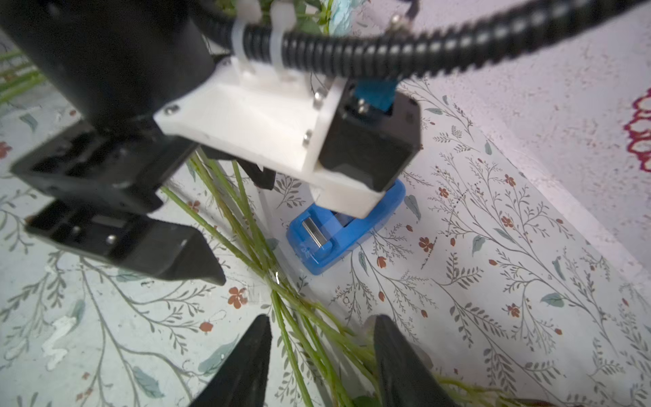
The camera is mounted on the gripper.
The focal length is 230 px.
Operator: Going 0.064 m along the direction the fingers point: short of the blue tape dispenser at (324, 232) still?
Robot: yes
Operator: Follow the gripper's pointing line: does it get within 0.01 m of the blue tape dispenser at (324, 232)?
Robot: no
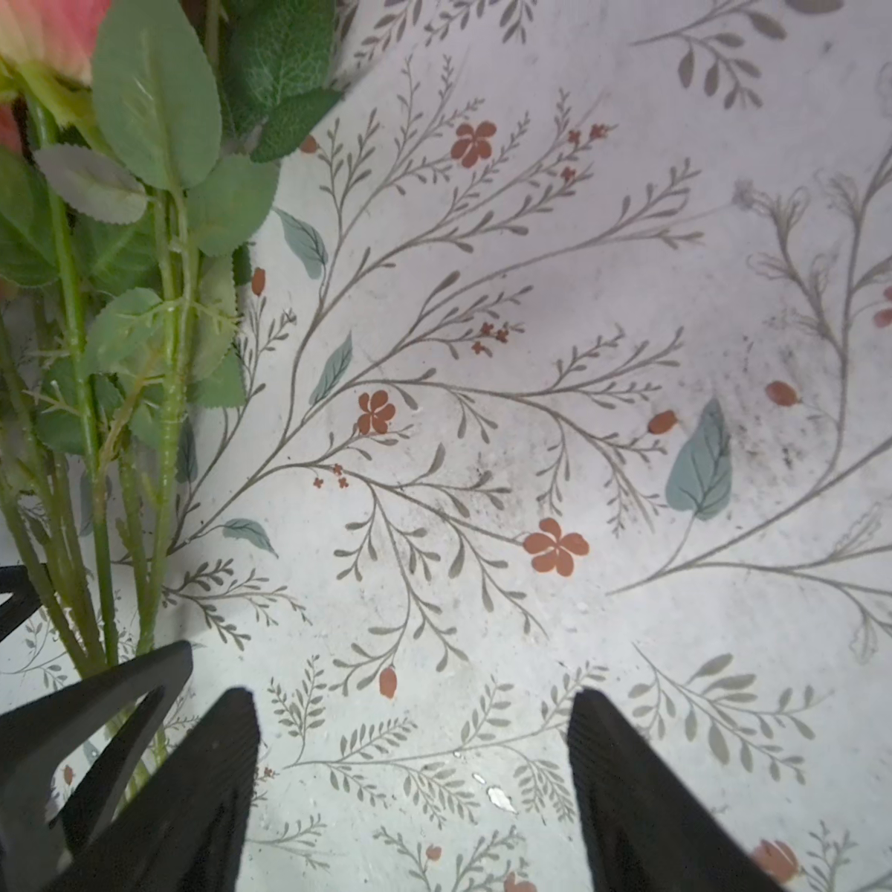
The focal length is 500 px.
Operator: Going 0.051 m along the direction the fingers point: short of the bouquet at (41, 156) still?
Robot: yes
